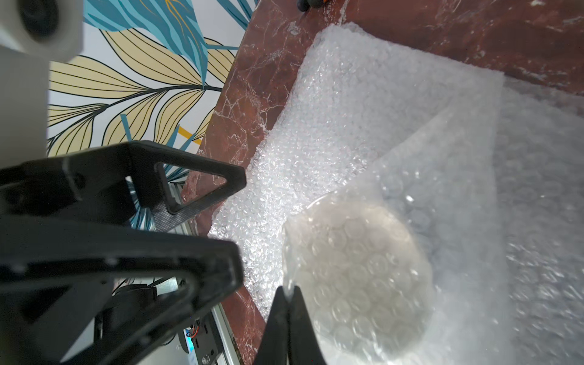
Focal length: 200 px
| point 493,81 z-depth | 6.0 inches |
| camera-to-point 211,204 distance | 6.4 inches |
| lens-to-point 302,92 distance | 10.0 inches |
